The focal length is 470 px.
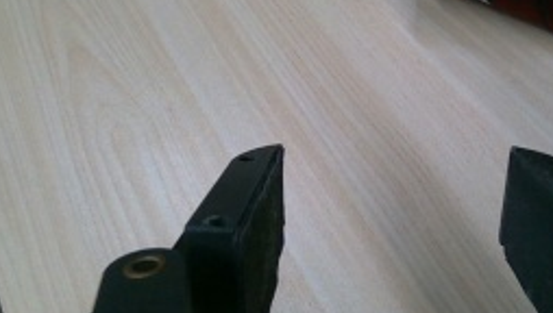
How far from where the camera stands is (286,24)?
7.62 inches

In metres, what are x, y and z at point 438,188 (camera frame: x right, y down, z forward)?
(0.055, 0.011, 0.153)

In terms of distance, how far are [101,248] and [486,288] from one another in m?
0.141

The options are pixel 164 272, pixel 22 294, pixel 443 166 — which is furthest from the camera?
pixel 22 294

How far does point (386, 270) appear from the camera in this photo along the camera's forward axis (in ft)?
0.497

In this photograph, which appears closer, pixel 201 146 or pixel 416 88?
pixel 416 88

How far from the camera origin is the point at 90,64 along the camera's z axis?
22.3 cm

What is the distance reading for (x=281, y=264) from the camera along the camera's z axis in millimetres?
165

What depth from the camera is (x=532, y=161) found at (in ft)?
0.284

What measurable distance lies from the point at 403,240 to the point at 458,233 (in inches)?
0.70

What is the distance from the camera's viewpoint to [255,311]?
0.081 m

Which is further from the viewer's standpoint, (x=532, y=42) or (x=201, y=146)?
(x=201, y=146)

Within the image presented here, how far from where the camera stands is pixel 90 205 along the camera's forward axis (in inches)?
7.85

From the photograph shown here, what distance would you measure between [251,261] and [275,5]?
14.5cm

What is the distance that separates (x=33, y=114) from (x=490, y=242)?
19.8 cm

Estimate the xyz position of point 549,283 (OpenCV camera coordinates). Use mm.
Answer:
(48, 22, 77)

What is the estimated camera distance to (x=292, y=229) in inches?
6.58

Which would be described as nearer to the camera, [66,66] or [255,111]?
[255,111]

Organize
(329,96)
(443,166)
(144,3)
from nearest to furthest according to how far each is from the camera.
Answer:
(443,166) < (329,96) < (144,3)

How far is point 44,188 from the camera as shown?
8.27 inches

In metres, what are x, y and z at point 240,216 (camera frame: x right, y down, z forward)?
(-0.005, 0.009, 0.077)

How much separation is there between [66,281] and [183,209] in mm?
53

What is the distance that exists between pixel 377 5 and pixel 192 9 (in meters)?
0.082
